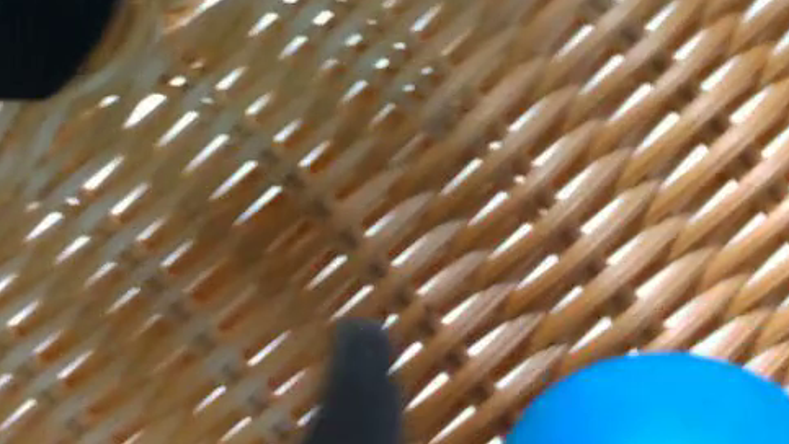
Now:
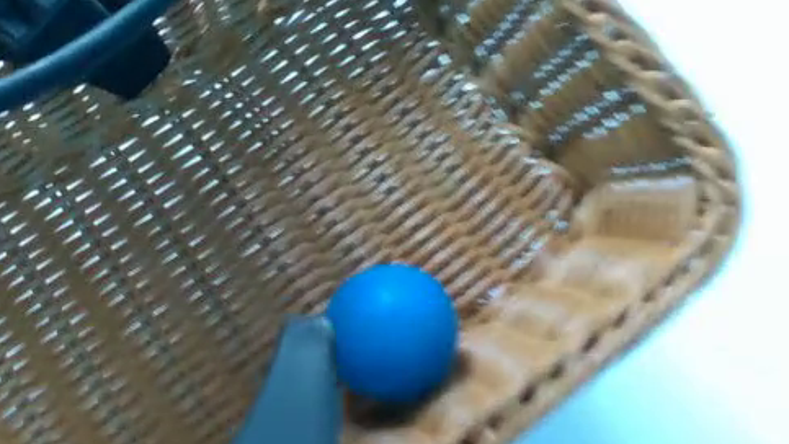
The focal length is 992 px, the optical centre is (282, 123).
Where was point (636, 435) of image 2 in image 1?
out of view
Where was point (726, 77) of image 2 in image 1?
out of view
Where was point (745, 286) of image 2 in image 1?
out of view
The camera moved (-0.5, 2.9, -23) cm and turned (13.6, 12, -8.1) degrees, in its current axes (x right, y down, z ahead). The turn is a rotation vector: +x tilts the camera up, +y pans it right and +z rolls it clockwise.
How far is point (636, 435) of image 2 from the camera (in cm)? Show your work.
Match in image 1: out of view, so can't triangulate
Depth ≈ 43.6 cm
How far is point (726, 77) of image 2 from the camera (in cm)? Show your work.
Match in image 1: out of view, so can't triangulate
Depth ≈ 49.5 cm
